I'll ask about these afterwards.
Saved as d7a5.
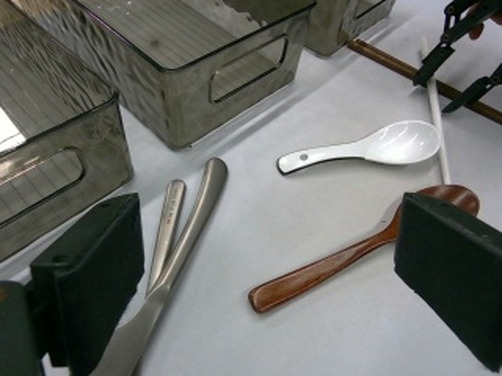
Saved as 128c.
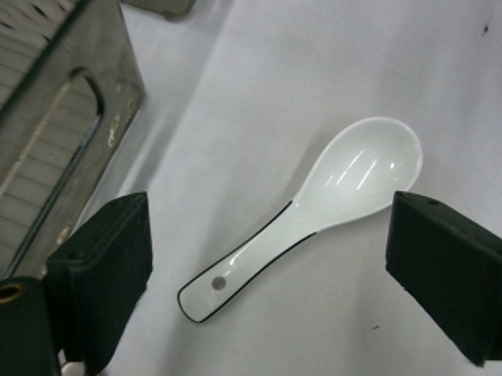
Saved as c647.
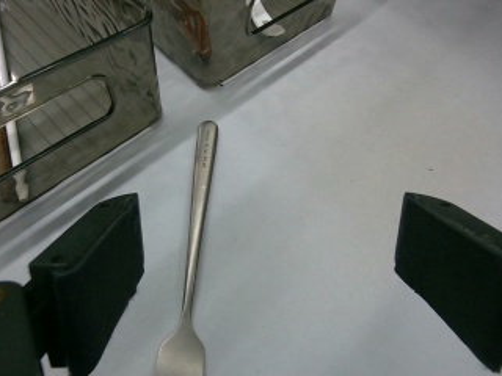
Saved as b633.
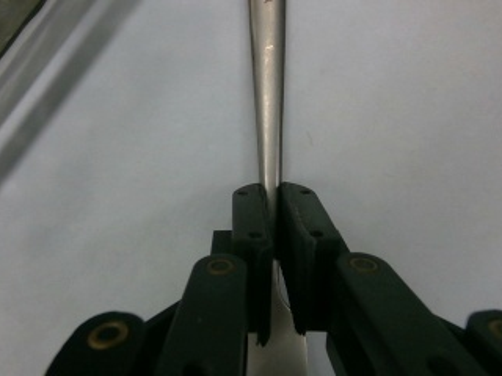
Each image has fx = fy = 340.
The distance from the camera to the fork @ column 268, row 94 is 105 mm.
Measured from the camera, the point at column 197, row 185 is 110 mm away.
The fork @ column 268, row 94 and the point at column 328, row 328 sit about 68 mm from each other.
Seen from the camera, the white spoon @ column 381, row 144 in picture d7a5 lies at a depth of 280 mm.
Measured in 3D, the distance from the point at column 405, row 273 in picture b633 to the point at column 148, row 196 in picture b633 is 87 mm.
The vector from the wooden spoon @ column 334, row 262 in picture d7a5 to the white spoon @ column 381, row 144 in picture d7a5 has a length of 113 mm.
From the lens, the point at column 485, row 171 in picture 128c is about 189 mm away.
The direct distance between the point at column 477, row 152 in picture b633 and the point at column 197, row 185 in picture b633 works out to 92 mm.
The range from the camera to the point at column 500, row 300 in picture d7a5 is 67 mm.
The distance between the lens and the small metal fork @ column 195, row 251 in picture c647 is 189 mm.
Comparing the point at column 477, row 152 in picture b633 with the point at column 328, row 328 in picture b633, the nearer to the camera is the point at column 328, row 328 in picture b633.
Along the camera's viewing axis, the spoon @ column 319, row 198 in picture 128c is 161 mm out.
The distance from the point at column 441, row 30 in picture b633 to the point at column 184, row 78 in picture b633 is 85 mm.
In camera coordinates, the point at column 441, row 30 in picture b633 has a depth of 112 mm.
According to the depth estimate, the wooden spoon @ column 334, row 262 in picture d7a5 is 226 mm from the camera.
